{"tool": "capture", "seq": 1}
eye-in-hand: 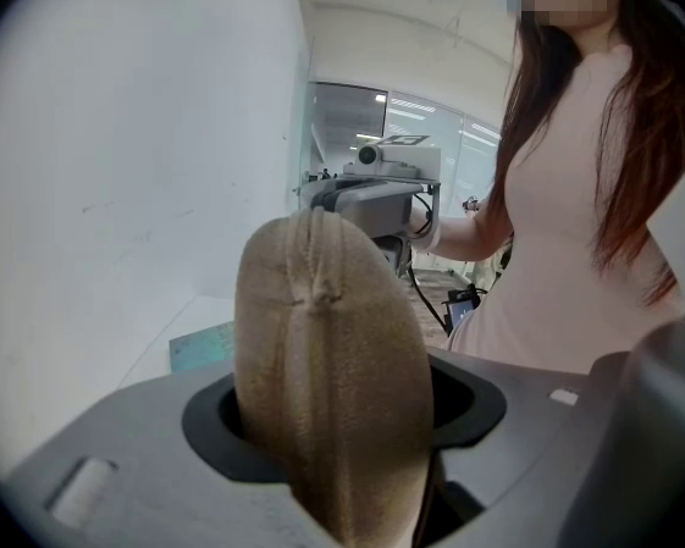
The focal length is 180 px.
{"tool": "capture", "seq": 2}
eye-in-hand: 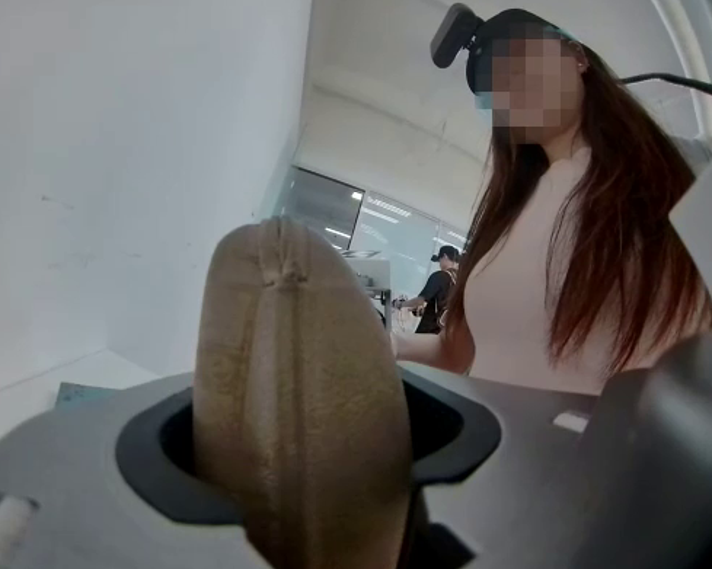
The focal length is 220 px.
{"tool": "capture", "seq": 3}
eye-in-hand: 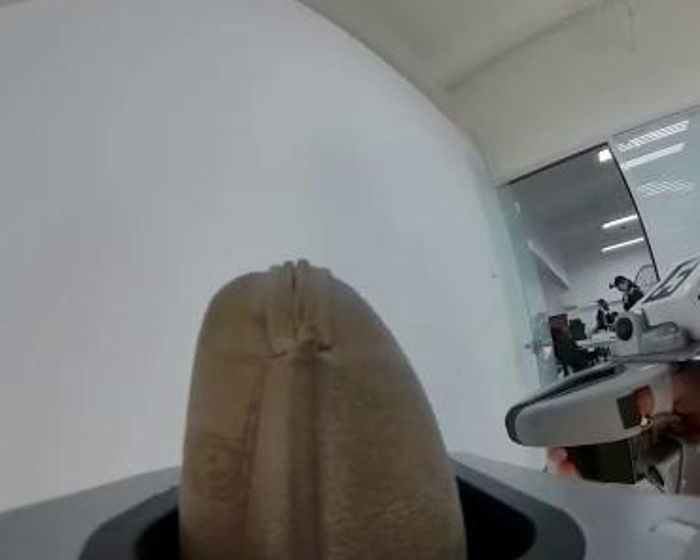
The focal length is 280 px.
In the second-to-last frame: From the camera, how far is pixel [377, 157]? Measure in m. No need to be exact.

approx. 2.76 metres

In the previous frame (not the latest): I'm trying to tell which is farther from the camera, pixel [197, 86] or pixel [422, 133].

pixel [422, 133]

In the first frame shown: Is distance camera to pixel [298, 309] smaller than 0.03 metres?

no

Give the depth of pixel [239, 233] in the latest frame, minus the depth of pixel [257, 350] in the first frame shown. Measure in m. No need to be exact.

0.46 metres

